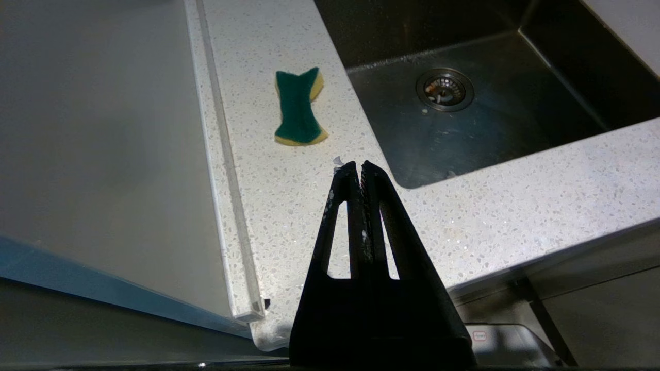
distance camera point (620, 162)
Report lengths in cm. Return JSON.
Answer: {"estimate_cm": 33.9}
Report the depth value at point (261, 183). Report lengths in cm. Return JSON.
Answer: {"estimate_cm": 31.9}
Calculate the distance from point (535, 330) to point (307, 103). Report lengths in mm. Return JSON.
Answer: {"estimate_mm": 1019}
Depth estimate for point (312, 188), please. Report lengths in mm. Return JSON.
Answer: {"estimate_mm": 323}
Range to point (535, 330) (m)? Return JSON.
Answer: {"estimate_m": 0.982}
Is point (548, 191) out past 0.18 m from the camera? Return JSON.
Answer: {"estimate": true}
